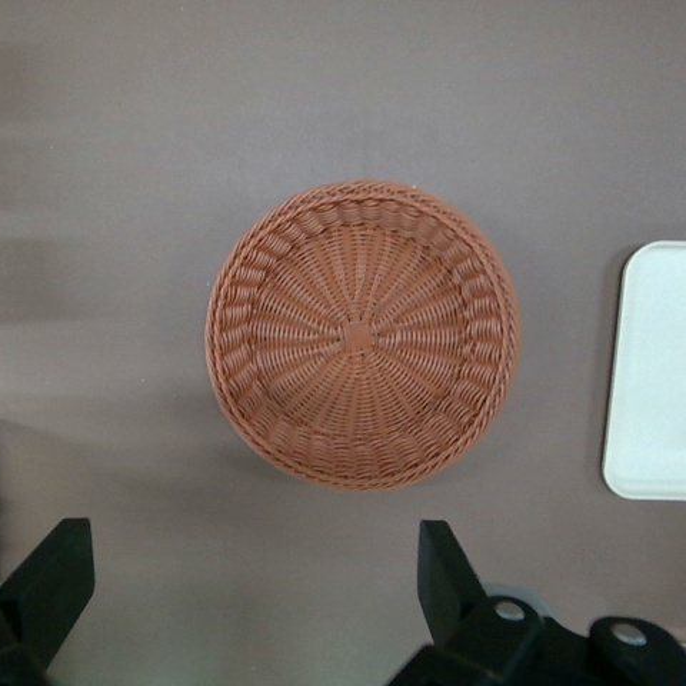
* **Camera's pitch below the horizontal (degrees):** 82
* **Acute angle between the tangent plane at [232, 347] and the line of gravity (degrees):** 36
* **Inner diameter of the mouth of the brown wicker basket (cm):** 28
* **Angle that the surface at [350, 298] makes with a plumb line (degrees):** 88
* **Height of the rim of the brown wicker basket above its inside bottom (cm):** 5
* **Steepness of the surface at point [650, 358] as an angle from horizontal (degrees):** 0
